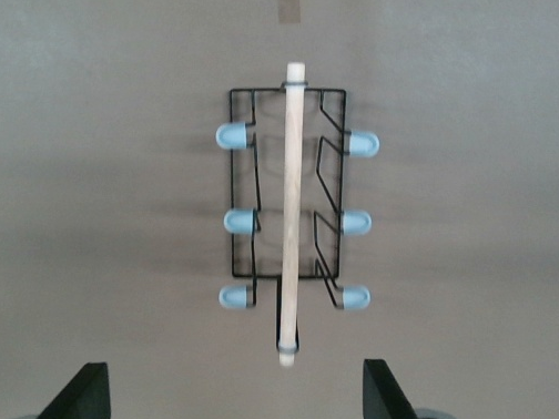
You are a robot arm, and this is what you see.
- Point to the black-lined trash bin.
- There isn't a black-lined trash bin in this view.
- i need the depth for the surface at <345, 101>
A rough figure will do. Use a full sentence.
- From where the picture was taken, the surface at <345, 101> is about 486 millimeters away.
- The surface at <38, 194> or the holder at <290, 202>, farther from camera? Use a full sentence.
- Out of the surface at <38, 194> and the holder at <290, 202>, the one further from the camera is the surface at <38, 194>.
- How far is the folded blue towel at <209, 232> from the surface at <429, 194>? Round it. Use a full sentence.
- I don't see a folded blue towel.
